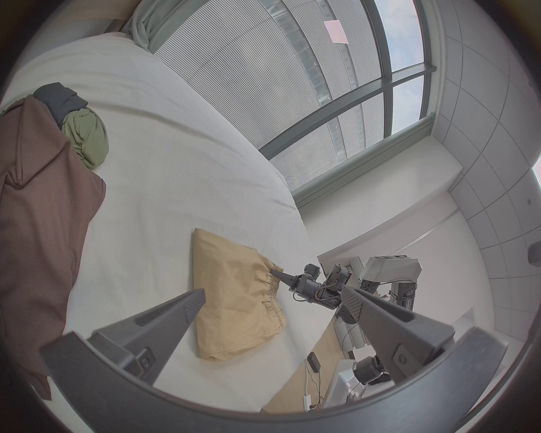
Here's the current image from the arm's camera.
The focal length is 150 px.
Operator: Estimate the camera's range to the surface at 358,234. Give it in m. Round it.
Robot: Close to 1.8 meters.
Operator: Work out which of the surface at 340,170 and the surface at 297,143 is closer to the camera.
Robot: The surface at 297,143.
Operator: Is it more than 2 meters from the camera to the surface at 257,186? Answer yes or no.
Robot: no
Operator: The surface at 277,165 is it farther from camera than the surface at 358,184? Answer yes or no.
Robot: no
Operator: Please report the distance between the lens and the surface at 390,216. Give it in m. Round it.
Robot: The depth is 1.6 meters.
Operator: Checking: how far is the surface at 358,184 from the surface at 340,170 in m? Round it.
Robot: Looks like 0.4 meters.
